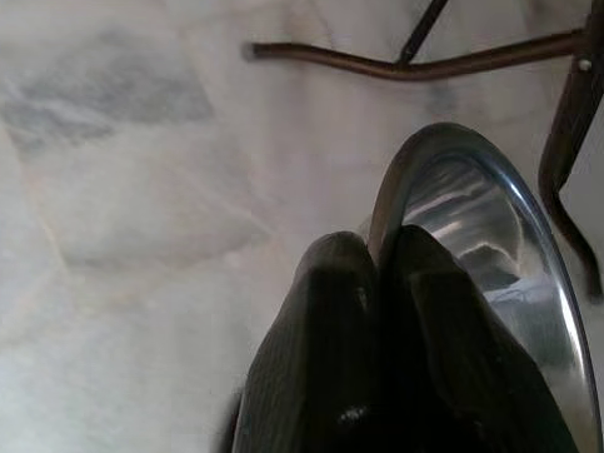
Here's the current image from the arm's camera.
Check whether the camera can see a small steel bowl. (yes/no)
Yes

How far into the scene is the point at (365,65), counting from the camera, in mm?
Approximately 624 millimetres.

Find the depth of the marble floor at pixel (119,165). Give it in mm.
The marble floor at pixel (119,165) sits about 677 millimetres away.

